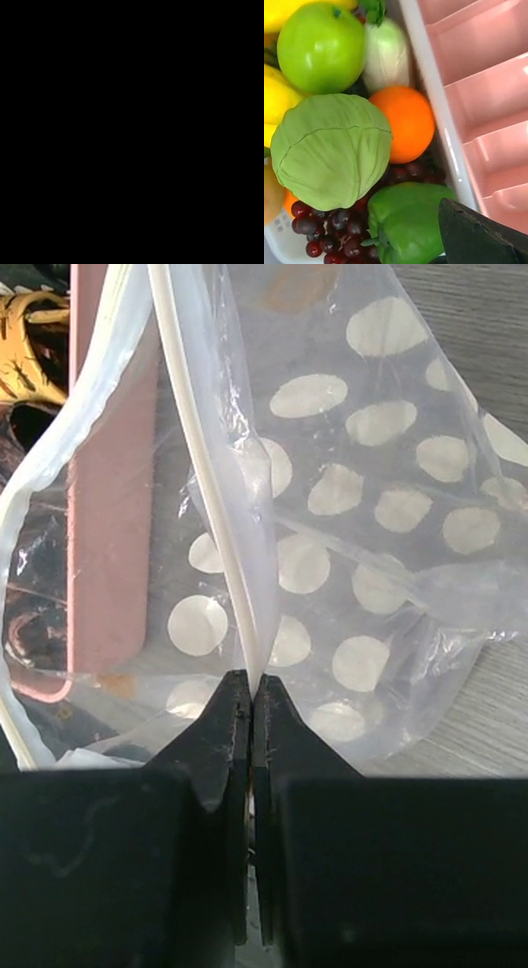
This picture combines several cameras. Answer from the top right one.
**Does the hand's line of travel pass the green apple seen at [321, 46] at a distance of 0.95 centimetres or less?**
no

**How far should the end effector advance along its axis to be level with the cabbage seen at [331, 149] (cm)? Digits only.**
6.7

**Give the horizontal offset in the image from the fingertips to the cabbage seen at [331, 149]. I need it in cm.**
left: 1.3

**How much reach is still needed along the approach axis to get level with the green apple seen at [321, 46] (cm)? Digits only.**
15.2

